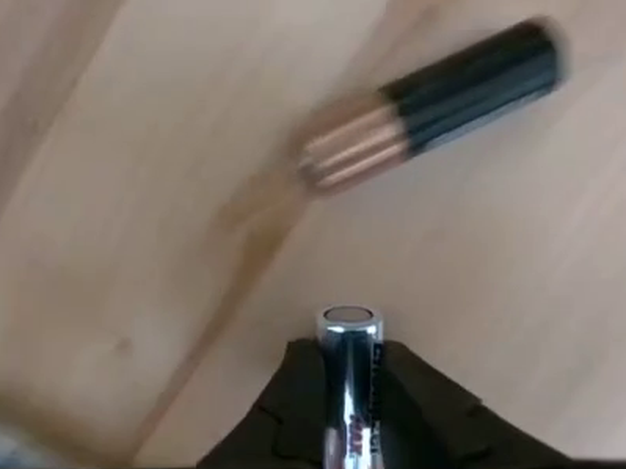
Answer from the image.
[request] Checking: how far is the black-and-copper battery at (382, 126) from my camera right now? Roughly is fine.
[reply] approx. 0.08 m
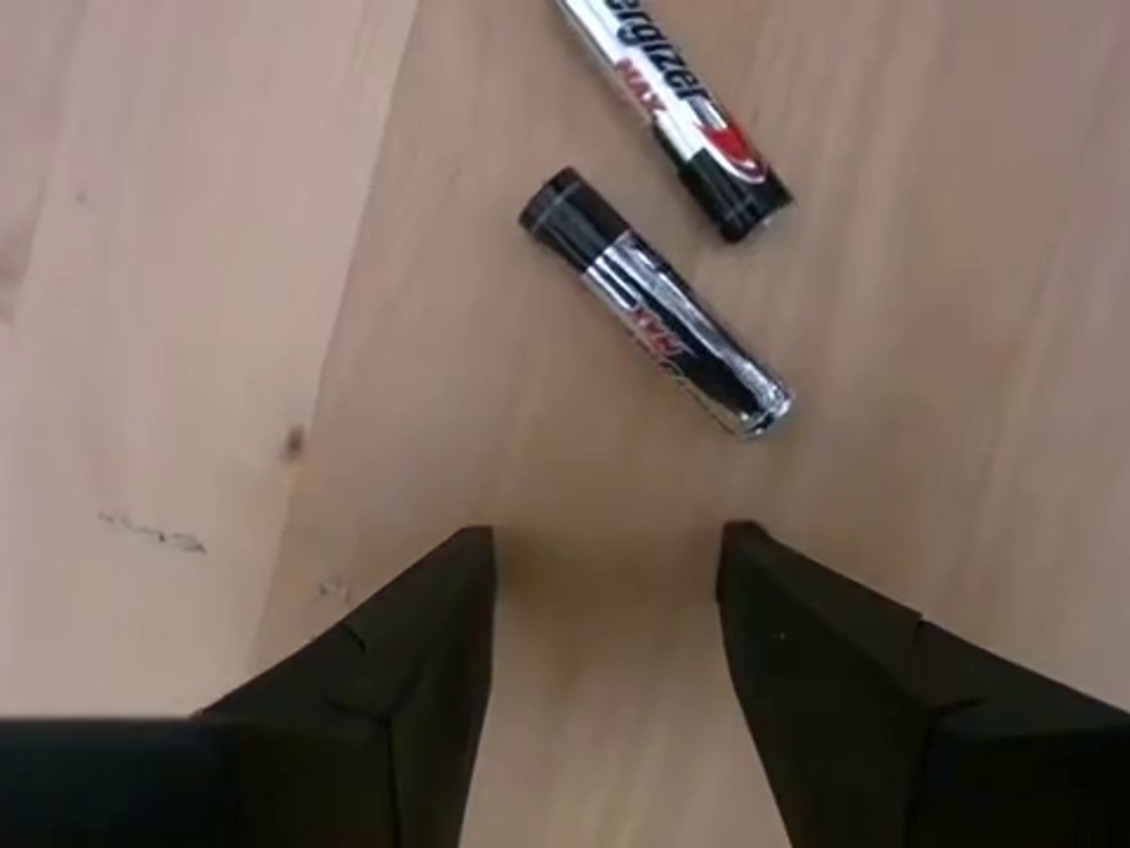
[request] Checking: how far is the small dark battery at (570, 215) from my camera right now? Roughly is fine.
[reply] approx. 0.09 m
